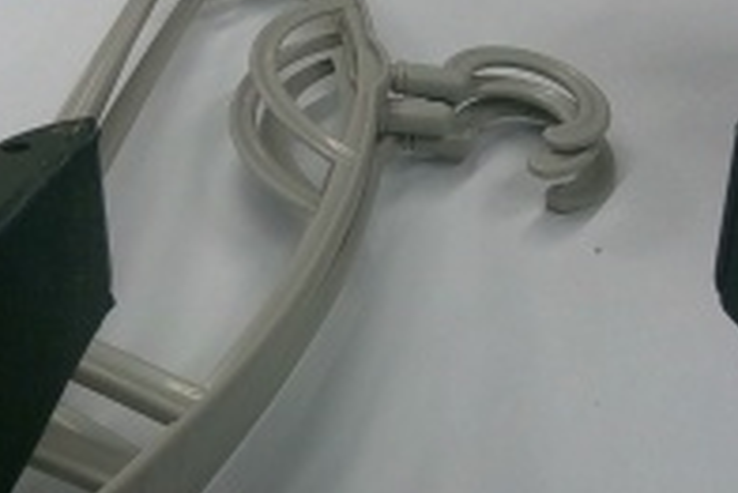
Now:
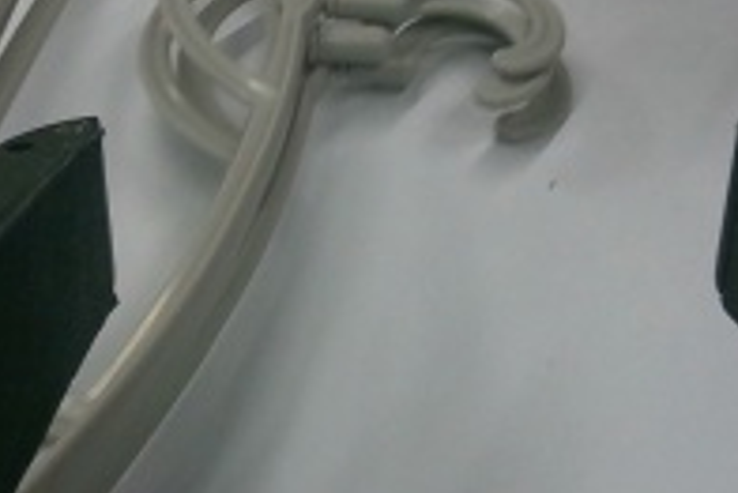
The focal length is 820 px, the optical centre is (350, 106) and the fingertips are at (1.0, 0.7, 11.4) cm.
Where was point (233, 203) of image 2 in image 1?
[320, 242]
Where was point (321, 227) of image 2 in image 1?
[388, 278]
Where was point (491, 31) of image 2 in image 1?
[542, 112]
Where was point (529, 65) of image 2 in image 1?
[577, 142]
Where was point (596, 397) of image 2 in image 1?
[638, 435]
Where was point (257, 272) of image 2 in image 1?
[332, 311]
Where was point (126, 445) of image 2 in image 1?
[212, 457]
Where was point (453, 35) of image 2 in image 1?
[508, 116]
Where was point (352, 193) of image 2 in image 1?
[415, 250]
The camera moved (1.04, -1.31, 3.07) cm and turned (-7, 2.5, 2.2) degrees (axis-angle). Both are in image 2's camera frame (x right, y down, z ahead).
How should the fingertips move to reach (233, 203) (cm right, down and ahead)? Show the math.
In image 1: (320, 242)
Lens distortion: small
Without the rotation = (320, 242) rotated by (7, -2.5, -2.2) degrees = (288, 143)
Shift in y = 143 - 203 = -60 px
Pixels from centre = 143 - 106 = 37 px
Depth = (focal length * move down - pixels from centre * move ahead) / shift = (820 * (-1.31) - 37 * 3.07) / (-60) = (-1074.2 - 113.59) / (-60) = -1187.79 / (-60) = 19.8 cm
Right of the camera = (x - centre x) * depth / focal length = (233 - 350) * 19.8 / 820 = -2.8 cm
Down from the camera = (y - centre y) * depth / focal length = (203 - 106) * 19.8 / 820 = 2.3 cm
From the fingertips = (right, down, depth) - fingertips = (-2.8, 2.3, 19.8) - (1.0, 0.7, 11.4) = (-3.8, 1.6, 8.4) cm
Between the fingers? no
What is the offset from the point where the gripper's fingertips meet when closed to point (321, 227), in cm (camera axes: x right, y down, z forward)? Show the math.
In image 1: (388, 278)
Lens distortion: small
Without the rotation = (388, 278) rotated by (7, -2.5, -2.2) degrees = (356, 175)
Shift in y = 175 - 227 = -52 px
Pixels from centre = 175 - 106 = 69 px
Depth = (focal length * move down - pixels from centre * move ahead) / shift = (820 * (-1.31) - 69 * 3.07) / (-52) = (-1074.2 - 211.83) / (-52) = -1286.03 / (-52) = 24.7 cm
Right of the camera = (x - centre x) * depth / focal length = (321 - 350) * 24.7 / 820 = -0.9 cm
Down from the camera = (y - centre y) * depth / focal length = (227 - 106) * 24.7 / 820 = 3.6 cm
From the fingertips = (right, down, depth) - fingertips = (-0.9, 3.6, 24.7) - (1.0, 0.7, 11.4) = (-1.9, 2.9, 13.3) cm
Between the fingers? no
